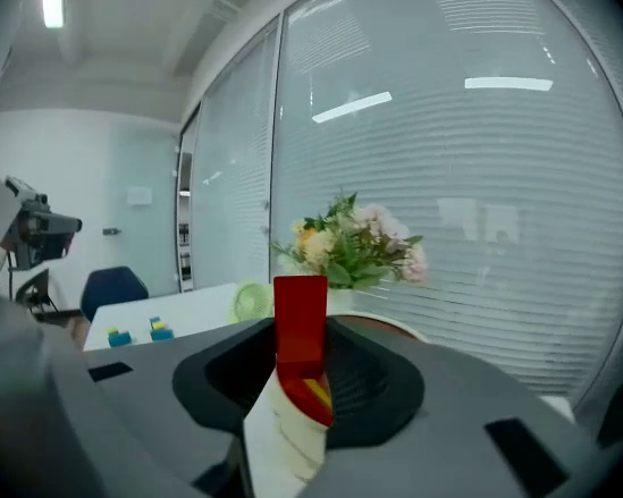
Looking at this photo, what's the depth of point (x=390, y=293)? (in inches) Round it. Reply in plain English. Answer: Point (x=390, y=293) has a depth from the camera of 15 in.
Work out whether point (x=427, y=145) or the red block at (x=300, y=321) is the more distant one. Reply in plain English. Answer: In this photo, of point (x=427, y=145) and the red block at (x=300, y=321), the more distant one is point (x=427, y=145).
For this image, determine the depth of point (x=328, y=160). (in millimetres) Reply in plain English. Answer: From where the picture was taken, point (x=328, y=160) is about 429 mm away.
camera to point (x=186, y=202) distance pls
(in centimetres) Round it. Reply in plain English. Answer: Measured from the camera, point (x=186, y=202) is 183 cm away.
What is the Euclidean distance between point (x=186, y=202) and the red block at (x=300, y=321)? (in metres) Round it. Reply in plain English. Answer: The straight-line distance between point (x=186, y=202) and the red block at (x=300, y=321) is 2.43 m.
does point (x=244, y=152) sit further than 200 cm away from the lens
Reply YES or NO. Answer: NO
